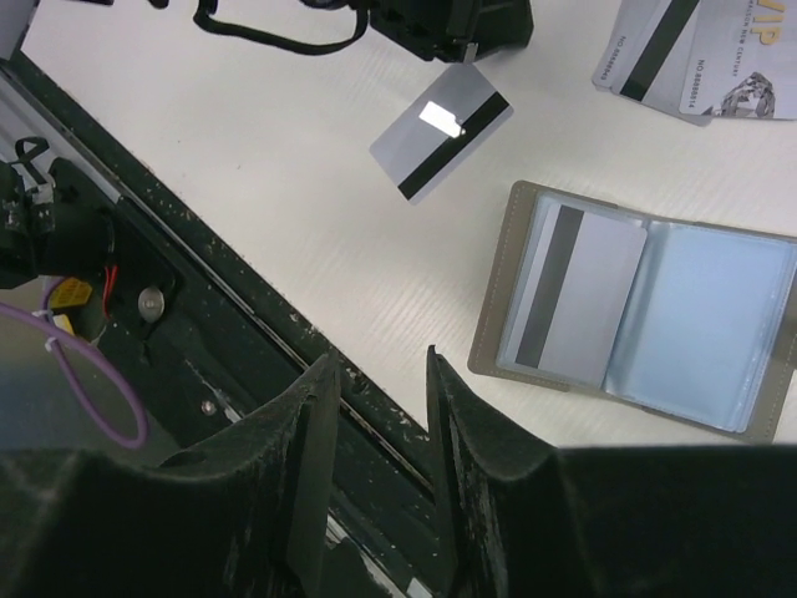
If the credit card near 742,61 slid straight away from the gripper, which way would it move across this image, right or left?

right

Would you disagree or agree that, from the camera's view, the credit card near 742,61 is not on the gripper's left?

agree

To group a napkin with the card holder near 665,317, which side of the photo, right or left, should it be placed on?

right

If the robot kept only the left half of the image, would the card holder near 665,317 still be visible?

no

